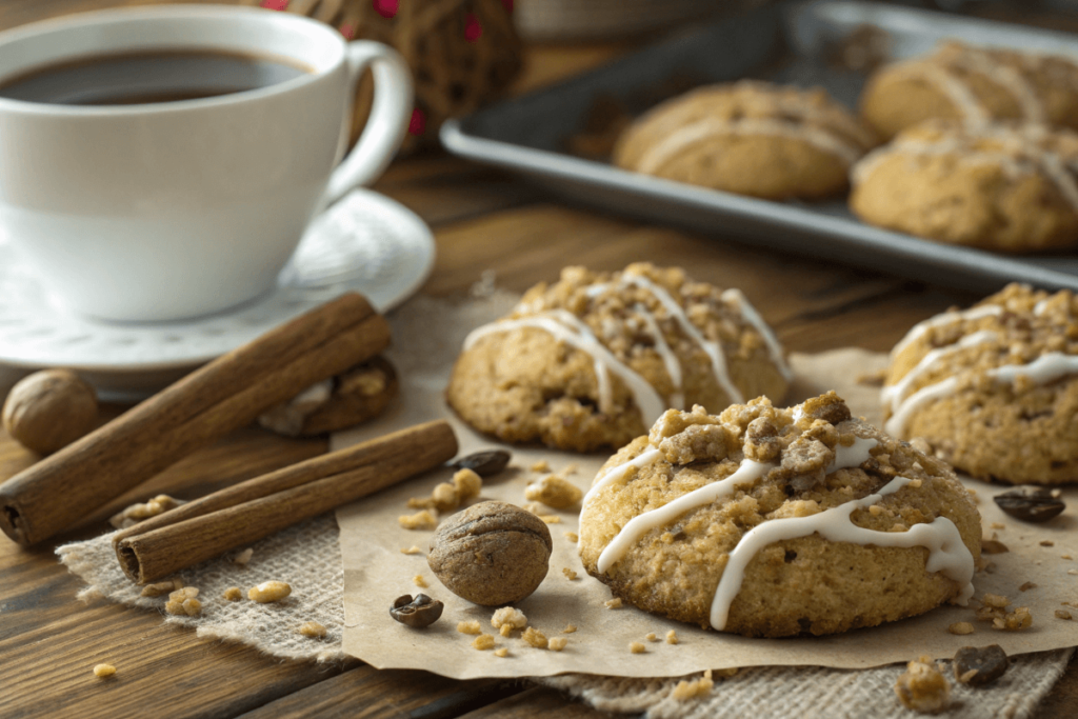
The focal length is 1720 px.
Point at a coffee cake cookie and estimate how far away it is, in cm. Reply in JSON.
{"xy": [779, 522], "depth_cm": 30.5}
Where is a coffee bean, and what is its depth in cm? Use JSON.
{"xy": [1031, 503], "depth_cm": 34.0}
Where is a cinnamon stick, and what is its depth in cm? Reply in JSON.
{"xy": [278, 501], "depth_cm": 34.0}
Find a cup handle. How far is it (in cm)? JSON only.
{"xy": [379, 118], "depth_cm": 44.4}
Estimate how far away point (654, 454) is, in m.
0.32
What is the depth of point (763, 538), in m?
0.30
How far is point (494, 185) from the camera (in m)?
0.55
